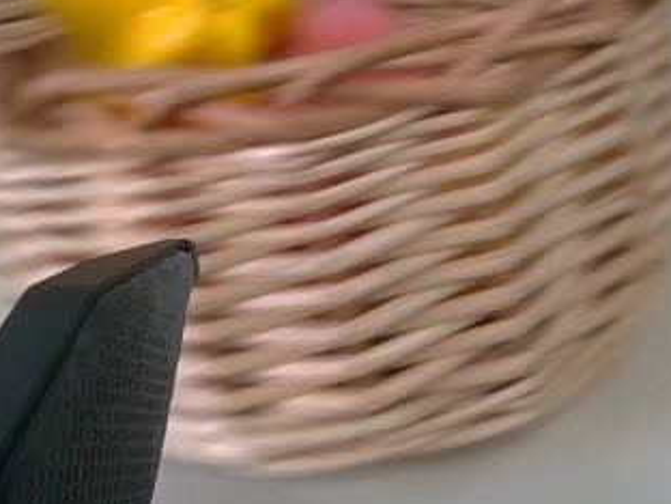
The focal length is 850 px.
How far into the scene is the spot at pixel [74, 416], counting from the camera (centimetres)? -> about 7.1 centimeters
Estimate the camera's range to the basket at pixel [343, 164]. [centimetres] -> about 15.6 centimeters
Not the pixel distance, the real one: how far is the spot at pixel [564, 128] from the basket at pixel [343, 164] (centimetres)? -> about 4.7 centimeters
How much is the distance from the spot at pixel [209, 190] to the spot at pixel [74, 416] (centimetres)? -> about 9.2 centimeters
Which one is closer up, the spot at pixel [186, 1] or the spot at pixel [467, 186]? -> the spot at pixel [467, 186]
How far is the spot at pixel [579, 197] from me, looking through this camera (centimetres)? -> about 17.8 centimeters
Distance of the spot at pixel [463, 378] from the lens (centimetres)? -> about 18.7 centimeters
